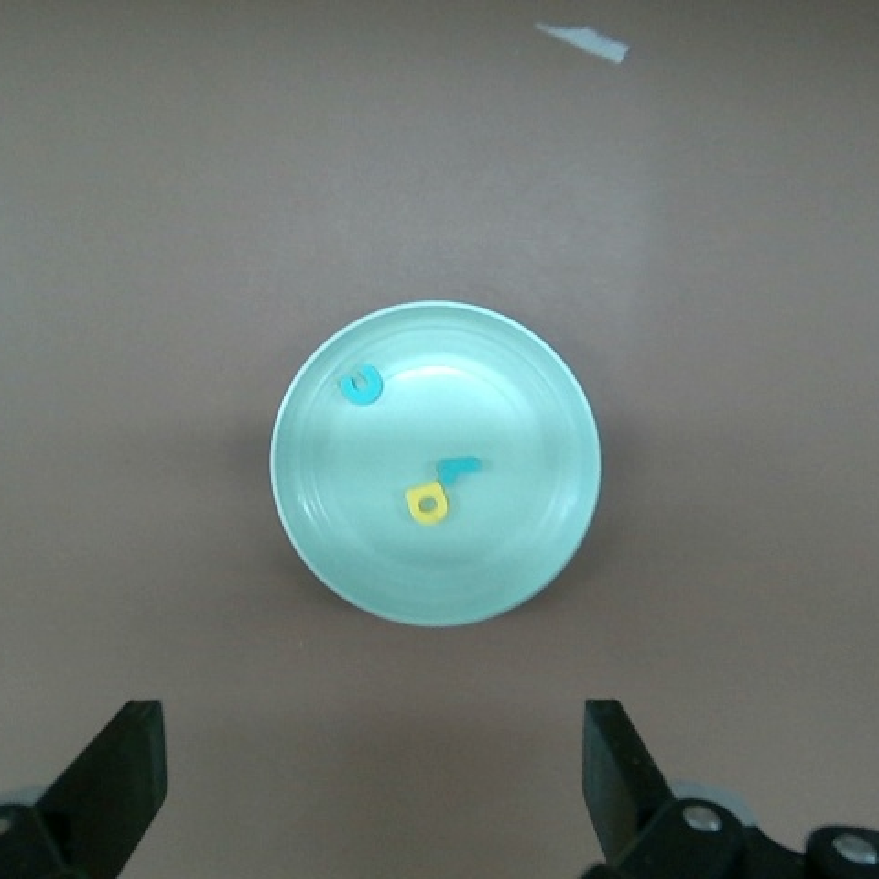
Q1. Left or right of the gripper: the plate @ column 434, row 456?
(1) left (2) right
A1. 2

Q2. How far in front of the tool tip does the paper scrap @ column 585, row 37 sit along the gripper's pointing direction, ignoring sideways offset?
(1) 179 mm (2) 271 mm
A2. 2

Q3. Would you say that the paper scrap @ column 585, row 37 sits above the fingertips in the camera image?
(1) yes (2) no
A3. 1

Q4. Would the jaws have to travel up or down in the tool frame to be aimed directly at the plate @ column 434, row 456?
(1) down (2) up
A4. 2

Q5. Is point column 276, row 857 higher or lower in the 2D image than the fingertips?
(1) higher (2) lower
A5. 2

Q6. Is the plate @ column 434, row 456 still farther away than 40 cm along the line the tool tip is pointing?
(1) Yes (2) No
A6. 2

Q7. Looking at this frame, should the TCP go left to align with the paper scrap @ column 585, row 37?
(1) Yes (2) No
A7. 2

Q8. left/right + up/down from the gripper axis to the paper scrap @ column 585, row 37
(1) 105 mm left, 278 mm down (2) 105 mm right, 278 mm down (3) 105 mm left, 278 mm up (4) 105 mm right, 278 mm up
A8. 4

